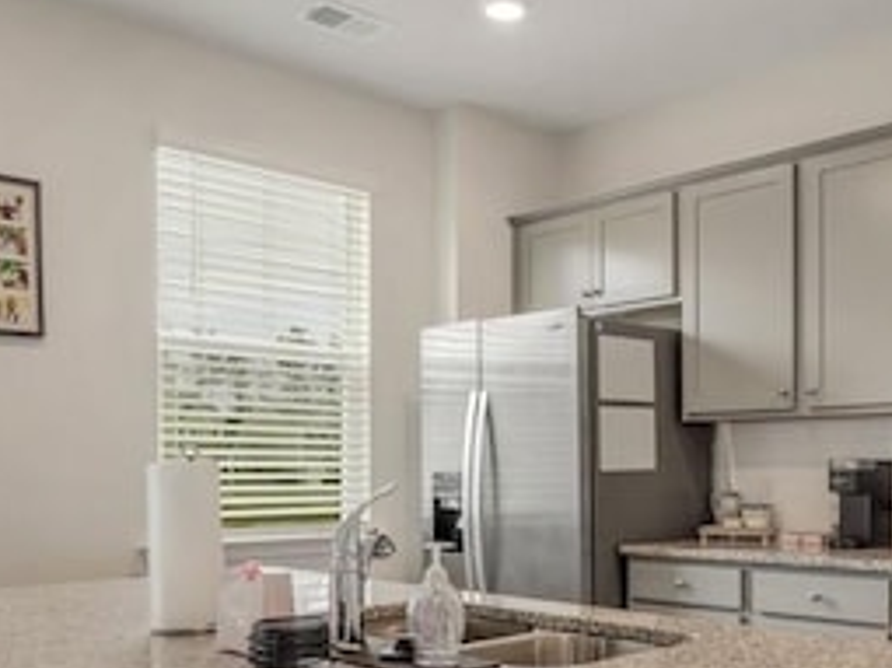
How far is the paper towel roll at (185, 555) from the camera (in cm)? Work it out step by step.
Opposite edges: (185, 456), (185, 633)
True span ≈ 31.0 cm
Span in the image = 633 - 456 = 177 px
Focal length ≈ 1090 px
Depth = focal length · true span / span in the image = 1090 · 31.0 / 177 = 190.9 cm
